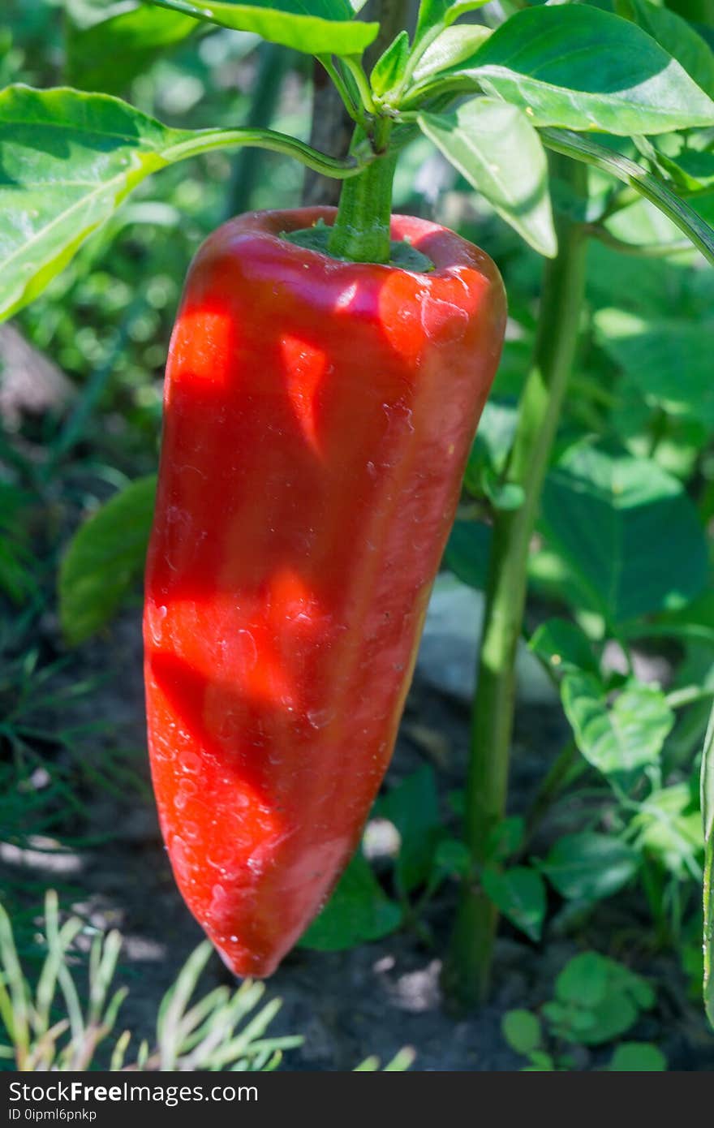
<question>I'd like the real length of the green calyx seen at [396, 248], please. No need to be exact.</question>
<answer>Taking its longest dimension, the green calyx seen at [396, 248] measures about 1 inch.</answer>
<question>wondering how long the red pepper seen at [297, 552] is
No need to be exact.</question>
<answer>The physical length of the red pepper seen at [297, 552] comes to roughly 5 inches.</answer>
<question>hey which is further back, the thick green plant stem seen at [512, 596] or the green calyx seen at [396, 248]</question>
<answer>Of the thick green plant stem seen at [512, 596] and the green calyx seen at [396, 248], the more distant from the viewpoint is the thick green plant stem.</answer>
